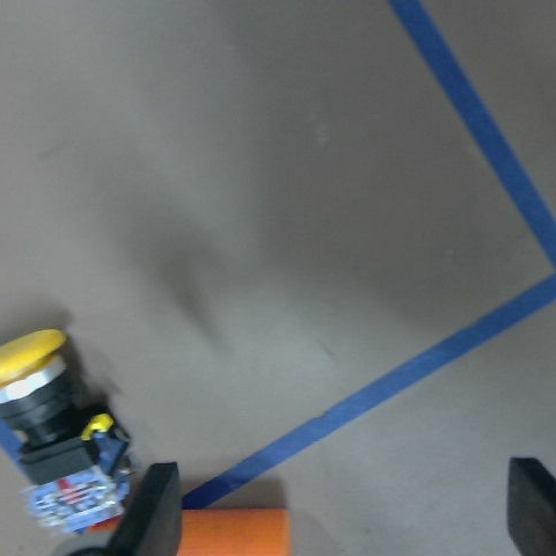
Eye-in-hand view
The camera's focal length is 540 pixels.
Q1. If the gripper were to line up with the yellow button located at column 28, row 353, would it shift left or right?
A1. Looks like left.

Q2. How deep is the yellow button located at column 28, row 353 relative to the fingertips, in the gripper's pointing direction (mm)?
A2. About 41mm.

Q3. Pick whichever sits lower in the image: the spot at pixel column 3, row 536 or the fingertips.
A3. The spot at pixel column 3, row 536 is lower in the image.

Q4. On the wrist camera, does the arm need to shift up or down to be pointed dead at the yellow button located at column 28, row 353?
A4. Head up to aim at the yellow button located at column 28, row 353.

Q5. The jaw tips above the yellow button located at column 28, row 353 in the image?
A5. No.

